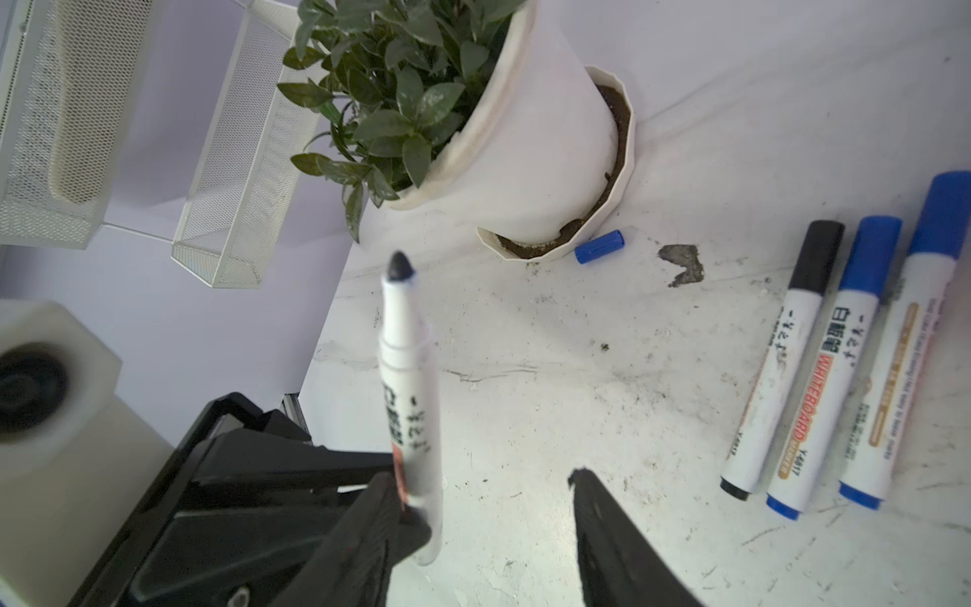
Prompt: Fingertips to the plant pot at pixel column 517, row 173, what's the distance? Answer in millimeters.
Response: approx. 169 millimeters

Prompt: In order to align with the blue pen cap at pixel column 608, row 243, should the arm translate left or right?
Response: right

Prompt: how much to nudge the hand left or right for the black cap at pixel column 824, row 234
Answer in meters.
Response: right: 0.174 meters

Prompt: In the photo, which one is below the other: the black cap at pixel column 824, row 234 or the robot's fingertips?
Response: the robot's fingertips

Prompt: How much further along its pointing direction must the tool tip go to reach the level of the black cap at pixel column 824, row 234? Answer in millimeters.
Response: approx. 100 millimeters

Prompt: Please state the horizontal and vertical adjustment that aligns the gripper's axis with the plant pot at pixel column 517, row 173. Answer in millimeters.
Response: right: 26 millimeters; up: 55 millimeters

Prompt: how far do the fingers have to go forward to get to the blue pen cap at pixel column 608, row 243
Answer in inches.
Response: approx. 6.9 inches

